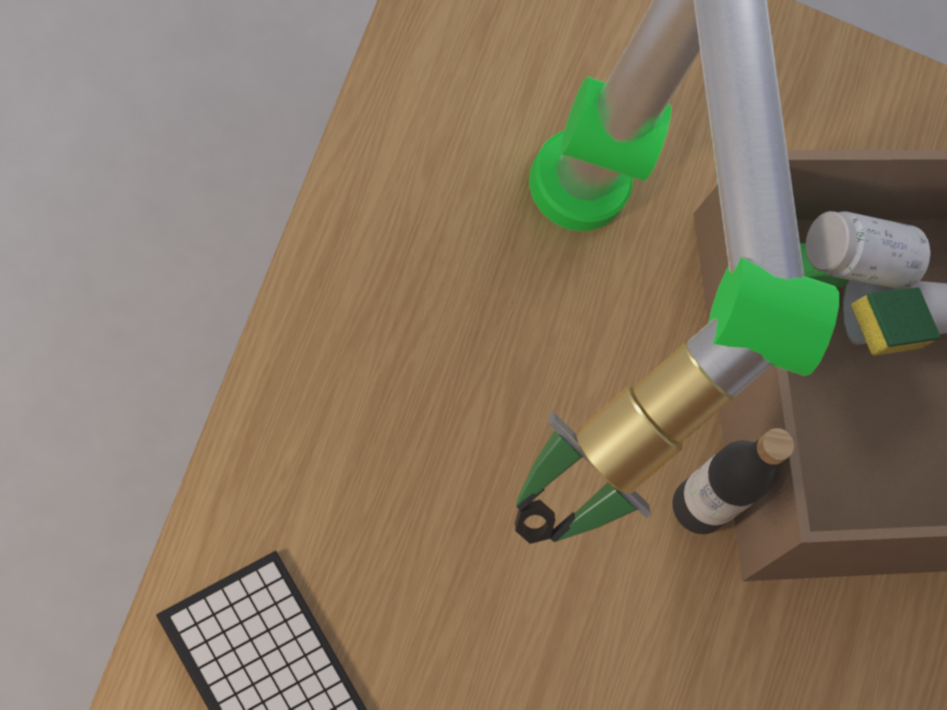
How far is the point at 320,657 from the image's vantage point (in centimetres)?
212.3

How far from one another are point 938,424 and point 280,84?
108.1 centimetres

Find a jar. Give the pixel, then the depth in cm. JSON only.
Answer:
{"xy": [868, 249], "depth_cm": 223.5}

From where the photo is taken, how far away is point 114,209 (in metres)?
2.896

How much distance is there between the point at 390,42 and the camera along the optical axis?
2362 millimetres

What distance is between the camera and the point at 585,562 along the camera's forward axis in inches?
87.75

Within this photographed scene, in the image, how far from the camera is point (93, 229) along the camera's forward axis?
9.453 feet

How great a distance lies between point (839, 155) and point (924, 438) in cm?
32.7

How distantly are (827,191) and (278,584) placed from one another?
704 millimetres

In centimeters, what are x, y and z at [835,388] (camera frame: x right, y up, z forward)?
(38.0, -3.5, 234.6)

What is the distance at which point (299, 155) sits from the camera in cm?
297.7

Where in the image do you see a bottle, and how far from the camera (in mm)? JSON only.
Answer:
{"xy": [730, 482], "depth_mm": 2127}

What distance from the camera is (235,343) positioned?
287.5 centimetres

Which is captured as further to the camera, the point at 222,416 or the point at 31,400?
the point at 31,400

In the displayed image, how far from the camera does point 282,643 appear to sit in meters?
2.119

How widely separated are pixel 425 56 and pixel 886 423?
622 mm

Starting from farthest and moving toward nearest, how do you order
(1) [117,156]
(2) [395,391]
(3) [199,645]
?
(1) [117,156]
(2) [395,391]
(3) [199,645]

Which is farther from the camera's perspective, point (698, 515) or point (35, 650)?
point (35, 650)

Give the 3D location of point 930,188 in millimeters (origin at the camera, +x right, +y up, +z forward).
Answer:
(479, 175, 2343)
